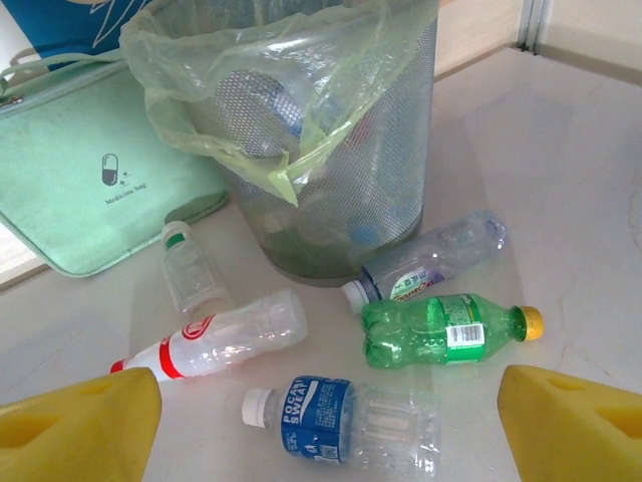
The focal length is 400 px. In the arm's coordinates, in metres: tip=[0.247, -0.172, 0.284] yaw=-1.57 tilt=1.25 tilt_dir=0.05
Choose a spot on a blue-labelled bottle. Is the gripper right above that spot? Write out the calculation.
Blue-labelled bottle: pixel (341, 422)
Going straight down, the gripper lands: below the picture
Offset right in the picture ≈ -0.024 m
Offset up in the picture ≈ 0.071 m
Picture right, in the arm's axes = (cos(yaw), sin(yaw)) = (cos(-1.57), sin(-1.57)) = (0.001, -1.000)
Picture up, in the arm's axes = (-sin(yaw), cos(yaw)) = (1.000, 0.001)
Move = offset right × picture right + offset up × picture up = -0.024 × (0.001, -1.000) + 0.071 × (1.000, 0.001) = (0.071, 0.024) m
Target = tip + move = (0.247, -0.172) + (0.071, 0.024) = (0.318, -0.148) m
Length of the move = √(0.071² + 0.024²) = 0.075 m
Lined up (within 0.02 m)? 0.075 ≥ 0.02, so no
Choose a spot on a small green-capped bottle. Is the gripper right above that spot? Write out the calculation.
Small green-capped bottle: pixel (193, 271)
Going straight down, the gripper lands: below the picture
Offset right in the picture ≈ -0.185 m
Offset up in the picture ≈ 0.248 m
Picture right, in the arm's axes = (cos(yaw), sin(yaw)) = (cos(-1.57), sin(-1.57)) = (0.001, -1.000)
Picture up, in the arm's axes = (-sin(yaw), cos(yaw)) = (1.000, 0.001)
Move = offset right × picture right + offset up × picture up = -0.185 × (0.001, -1.000) + 0.248 × (1.000, 0.001) = (0.248, 0.185) m
Target = tip + move = (0.247, -0.172) + (0.248, 0.185) = (0.495, 0.013) m
Length of the move = √(0.248² + 0.185²) = 0.309 m
Lined up (within 0.02 m)? 0.309 ≥ 0.02, so no
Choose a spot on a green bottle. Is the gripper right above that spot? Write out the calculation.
Green bottle: pixel (446, 329)
Going straight down, the gripper lands: below the picture
Offset right in the picture ≈ 0.068 m
Offset up in the picture ≈ 0.141 m
Picture right, in the arm's axes = (cos(yaw), sin(yaw)) = (cos(-1.57), sin(-1.57)) = (0.001, -1.000)
Picture up, in the arm's axes = (-sin(yaw), cos(yaw)) = (1.000, 0.001)
Move = offset right × picture right + offset up × picture up = 0.068 × (0.001, -1.000) + 0.141 × (1.000, 0.001) = (0.141, -0.068) m
Target = tip + move = (0.247, -0.172) + (0.141, -0.068) = (0.388, -0.240) m
Length of the move = √(0.141² + (-0.068)²) = 0.157 m
Lined up (within 0.02 m)? 0.157 ≥ 0.02, so no
